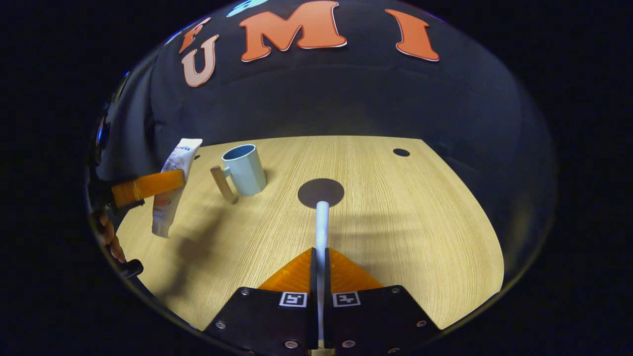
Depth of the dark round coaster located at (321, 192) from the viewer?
29.6 cm
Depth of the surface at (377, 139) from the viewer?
47.9 cm
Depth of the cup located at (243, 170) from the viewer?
26.9 cm
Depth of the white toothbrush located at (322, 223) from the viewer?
14.7 cm
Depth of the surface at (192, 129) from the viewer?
58.6 cm
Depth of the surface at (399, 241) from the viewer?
19.2 cm
